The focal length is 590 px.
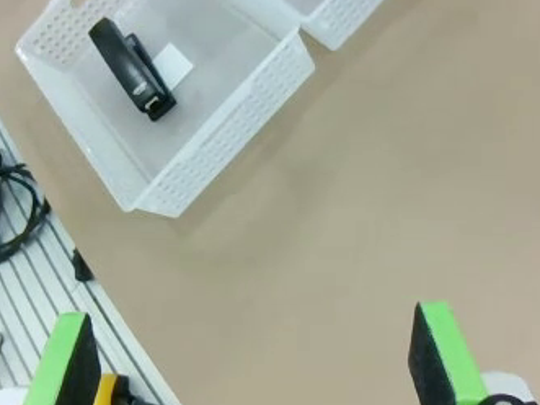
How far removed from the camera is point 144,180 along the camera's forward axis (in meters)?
0.566

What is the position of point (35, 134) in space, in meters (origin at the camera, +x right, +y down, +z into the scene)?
(-0.281, -0.078, 0.672)

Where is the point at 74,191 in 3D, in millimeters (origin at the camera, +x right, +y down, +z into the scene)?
(-210, -10, 617)

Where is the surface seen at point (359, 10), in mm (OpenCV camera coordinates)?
(80, -168, 503)

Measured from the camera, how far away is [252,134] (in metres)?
0.535

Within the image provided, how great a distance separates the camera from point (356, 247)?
47.2cm

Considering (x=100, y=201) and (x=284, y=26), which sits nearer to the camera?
(x=284, y=26)

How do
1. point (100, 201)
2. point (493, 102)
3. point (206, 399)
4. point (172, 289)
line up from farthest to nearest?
1. point (100, 201)
2. point (172, 289)
3. point (206, 399)
4. point (493, 102)

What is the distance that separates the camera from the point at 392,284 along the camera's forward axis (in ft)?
1.480

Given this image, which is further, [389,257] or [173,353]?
[173,353]

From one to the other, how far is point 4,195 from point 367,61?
62.2cm

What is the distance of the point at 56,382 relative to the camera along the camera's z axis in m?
0.108

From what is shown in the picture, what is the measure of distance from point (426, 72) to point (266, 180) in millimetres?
167

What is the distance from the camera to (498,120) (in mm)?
449

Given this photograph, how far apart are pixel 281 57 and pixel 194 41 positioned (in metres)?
0.162

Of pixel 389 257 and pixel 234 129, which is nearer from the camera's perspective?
pixel 389 257

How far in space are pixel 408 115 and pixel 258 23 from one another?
183 mm

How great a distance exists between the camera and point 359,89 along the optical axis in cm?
50.9

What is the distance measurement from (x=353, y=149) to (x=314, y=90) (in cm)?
7.1

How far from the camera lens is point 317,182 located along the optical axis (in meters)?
0.502

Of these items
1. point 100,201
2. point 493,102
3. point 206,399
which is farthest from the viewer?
point 100,201

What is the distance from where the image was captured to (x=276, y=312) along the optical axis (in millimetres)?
485
